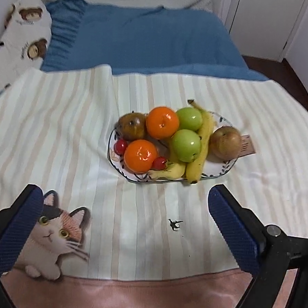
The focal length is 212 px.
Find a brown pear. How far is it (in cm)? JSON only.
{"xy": [131, 125], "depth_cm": 40.6}
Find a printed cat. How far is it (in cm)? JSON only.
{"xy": [51, 240], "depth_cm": 29.4}
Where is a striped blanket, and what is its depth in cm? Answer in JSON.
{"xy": [54, 140], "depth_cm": 41.8}
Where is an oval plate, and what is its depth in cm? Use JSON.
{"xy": [225, 169], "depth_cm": 38.3}
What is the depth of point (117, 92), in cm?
50.7
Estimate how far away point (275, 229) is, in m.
0.063
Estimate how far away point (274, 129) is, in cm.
40.5
